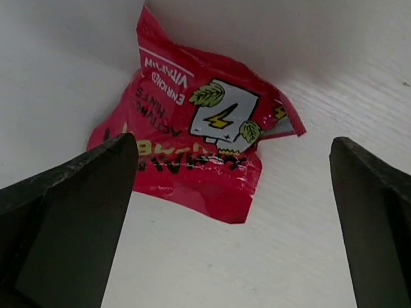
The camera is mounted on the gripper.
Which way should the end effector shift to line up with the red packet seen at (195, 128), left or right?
Left
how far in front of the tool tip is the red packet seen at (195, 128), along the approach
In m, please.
0.011 m
